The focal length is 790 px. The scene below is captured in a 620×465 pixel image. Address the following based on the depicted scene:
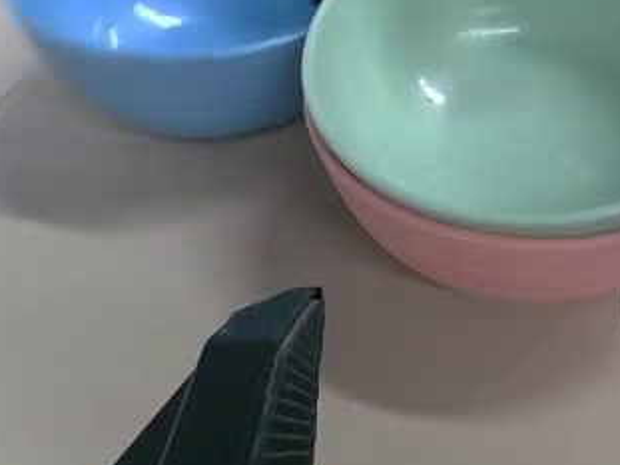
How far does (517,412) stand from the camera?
0.207 meters

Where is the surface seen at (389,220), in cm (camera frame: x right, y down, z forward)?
(2.2, -0.3, 21.3)

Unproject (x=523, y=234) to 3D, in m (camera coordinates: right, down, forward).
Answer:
(0.053, 0.000, 0.190)

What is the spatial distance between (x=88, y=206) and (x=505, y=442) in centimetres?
17.3

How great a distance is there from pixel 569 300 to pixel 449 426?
4.9cm

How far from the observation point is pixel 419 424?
0.697 ft

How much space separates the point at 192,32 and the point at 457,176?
0.156 metres

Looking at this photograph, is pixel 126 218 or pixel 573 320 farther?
pixel 126 218

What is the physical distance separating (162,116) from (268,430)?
23.4 cm

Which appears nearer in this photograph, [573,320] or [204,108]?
[573,320]

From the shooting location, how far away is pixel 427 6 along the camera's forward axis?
282 millimetres

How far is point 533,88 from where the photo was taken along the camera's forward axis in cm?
28.1

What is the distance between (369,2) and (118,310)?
132 mm

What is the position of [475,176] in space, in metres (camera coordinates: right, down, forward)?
(0.056, -0.019, 0.263)

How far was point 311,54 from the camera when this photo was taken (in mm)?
242

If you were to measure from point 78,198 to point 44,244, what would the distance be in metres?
0.022

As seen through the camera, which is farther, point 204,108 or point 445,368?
point 204,108

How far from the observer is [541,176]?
0.845ft

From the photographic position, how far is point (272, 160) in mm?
292

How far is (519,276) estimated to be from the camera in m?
0.206

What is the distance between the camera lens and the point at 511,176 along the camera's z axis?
0.260 meters
